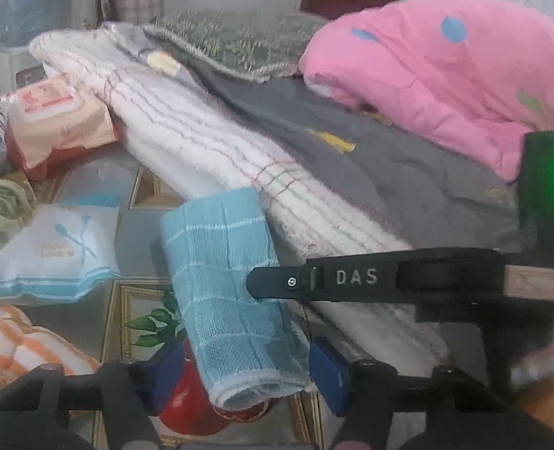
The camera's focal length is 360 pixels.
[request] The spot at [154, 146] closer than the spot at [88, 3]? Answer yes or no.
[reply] Yes.
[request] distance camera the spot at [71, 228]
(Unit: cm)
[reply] Around 20.5 centimetres.
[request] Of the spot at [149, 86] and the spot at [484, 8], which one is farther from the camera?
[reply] The spot at [484, 8].
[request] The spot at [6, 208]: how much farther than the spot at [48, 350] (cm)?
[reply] Around 3.9 centimetres.
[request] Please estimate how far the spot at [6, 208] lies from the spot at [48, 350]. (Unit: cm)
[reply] Around 10.2 centimetres.
